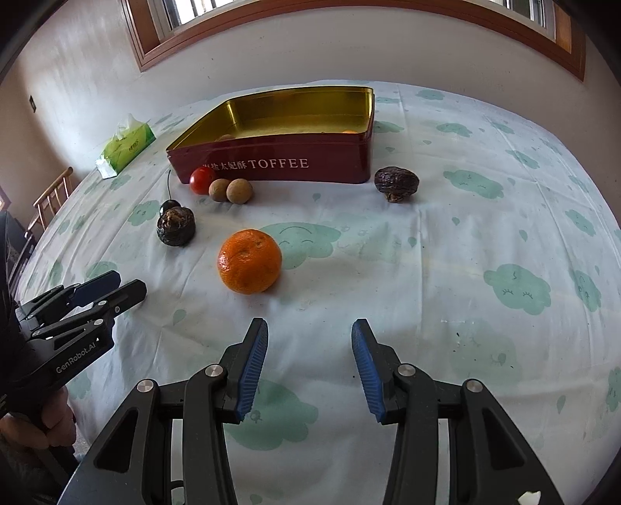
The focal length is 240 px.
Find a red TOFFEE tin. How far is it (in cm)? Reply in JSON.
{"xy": [272, 169], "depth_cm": 21.8}
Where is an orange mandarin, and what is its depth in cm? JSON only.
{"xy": [249, 260], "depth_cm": 13.9}
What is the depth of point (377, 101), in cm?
34.2
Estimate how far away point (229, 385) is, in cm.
7.1
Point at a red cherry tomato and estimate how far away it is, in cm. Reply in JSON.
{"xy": [201, 181], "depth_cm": 21.9}
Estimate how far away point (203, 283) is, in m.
0.170
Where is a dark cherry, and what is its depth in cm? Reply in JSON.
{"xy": [170, 205], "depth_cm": 20.4}
